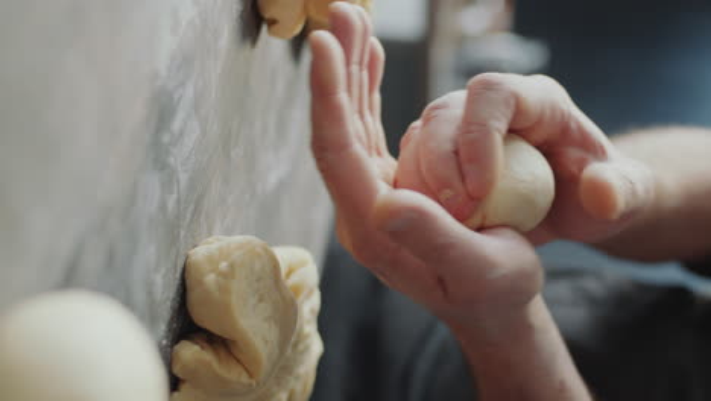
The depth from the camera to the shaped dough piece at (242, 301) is 66.2 cm.
